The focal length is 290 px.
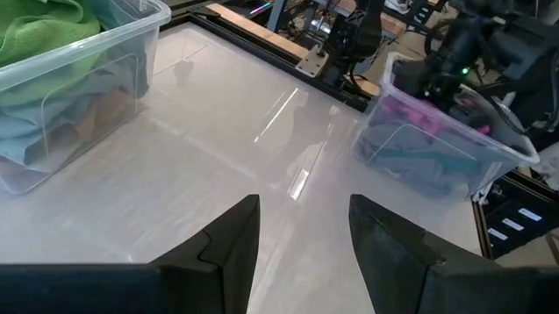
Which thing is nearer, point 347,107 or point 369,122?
point 369,122

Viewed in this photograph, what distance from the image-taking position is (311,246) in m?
0.363

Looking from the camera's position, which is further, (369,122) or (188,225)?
(369,122)

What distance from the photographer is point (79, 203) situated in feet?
1.008

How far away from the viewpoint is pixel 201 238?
0.069m

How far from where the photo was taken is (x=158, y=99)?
0.458 metres

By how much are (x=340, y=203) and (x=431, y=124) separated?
0.179m

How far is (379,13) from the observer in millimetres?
546

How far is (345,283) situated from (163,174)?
0.266 metres

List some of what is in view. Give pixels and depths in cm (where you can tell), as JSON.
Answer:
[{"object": "clear wall", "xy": [412, 161]}, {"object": "bin wall", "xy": [131, 52], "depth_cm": 33.6}]

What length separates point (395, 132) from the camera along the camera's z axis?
451mm

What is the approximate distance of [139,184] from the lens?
34.6 cm

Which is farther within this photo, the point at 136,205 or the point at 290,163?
the point at 290,163

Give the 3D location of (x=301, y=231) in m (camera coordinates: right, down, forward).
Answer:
(0.029, 0.098, 0.374)

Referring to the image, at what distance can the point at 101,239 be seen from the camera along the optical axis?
29.1 centimetres

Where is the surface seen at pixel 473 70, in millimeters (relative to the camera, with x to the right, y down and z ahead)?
(281, -125, 406)

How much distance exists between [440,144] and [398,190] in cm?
10.7

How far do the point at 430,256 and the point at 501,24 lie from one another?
42.9 cm
